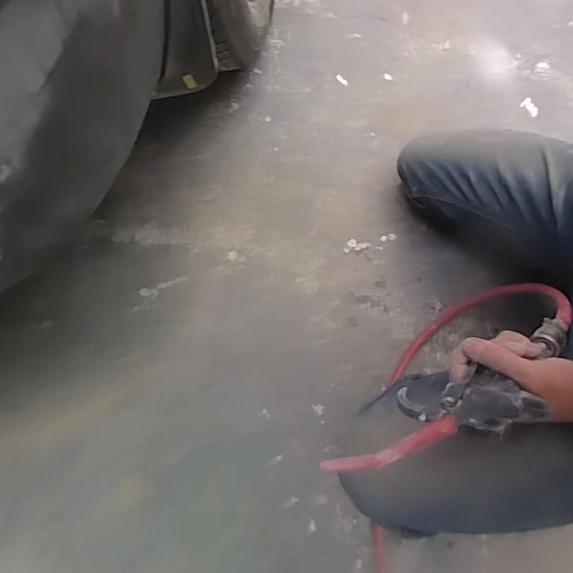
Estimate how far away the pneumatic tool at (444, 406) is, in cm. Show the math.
Edge pixels: (320, 467), (565, 327)
Actual size across the view: about 23.3 cm
Apparent size = sqrt((565 - 320)^2 + (467 - 327)^2) = 282 px
Focal length: about 430 px
Depth = focal length * actual size / apparent size = 430 * 23.3 / 282 = 35.5 cm
